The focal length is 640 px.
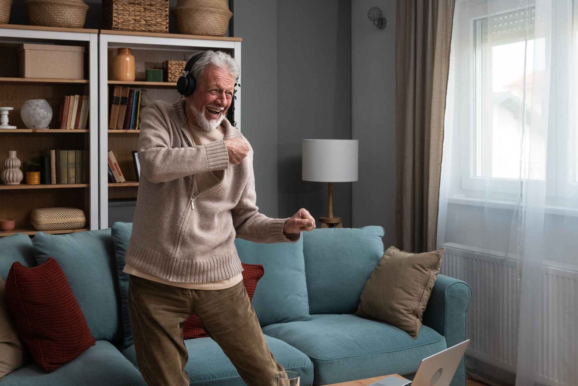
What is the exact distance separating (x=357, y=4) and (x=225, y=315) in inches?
134

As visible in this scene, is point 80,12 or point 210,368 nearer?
point 210,368

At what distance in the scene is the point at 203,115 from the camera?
2009 mm

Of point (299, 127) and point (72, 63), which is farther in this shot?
point (299, 127)

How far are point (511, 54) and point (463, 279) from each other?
1.28m

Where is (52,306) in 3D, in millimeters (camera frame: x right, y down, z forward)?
(-862, 413, 2319)

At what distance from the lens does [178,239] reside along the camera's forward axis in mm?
1940

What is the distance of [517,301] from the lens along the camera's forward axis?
11.1 feet

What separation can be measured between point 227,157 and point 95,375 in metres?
0.96

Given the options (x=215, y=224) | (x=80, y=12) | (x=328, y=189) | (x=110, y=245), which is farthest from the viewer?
(x=328, y=189)

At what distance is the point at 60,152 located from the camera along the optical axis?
12.7 ft

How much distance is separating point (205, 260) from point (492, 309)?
2.11 m

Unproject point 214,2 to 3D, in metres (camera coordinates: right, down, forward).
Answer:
(-0.47, -1.20, 4.05)

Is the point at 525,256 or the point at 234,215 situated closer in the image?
the point at 234,215

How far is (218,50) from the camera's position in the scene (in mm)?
4439

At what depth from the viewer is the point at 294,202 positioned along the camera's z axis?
15.7 ft

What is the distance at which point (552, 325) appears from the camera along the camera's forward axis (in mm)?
3162

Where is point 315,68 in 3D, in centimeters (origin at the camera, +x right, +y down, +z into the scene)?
(20, -93, 483)

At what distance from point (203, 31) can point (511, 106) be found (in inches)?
75.2

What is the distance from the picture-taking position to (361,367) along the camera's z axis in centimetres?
262

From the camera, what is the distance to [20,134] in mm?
3933

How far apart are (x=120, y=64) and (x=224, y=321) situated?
2.42m

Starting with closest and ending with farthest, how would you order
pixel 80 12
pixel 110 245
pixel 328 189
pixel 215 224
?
pixel 215 224 → pixel 110 245 → pixel 80 12 → pixel 328 189
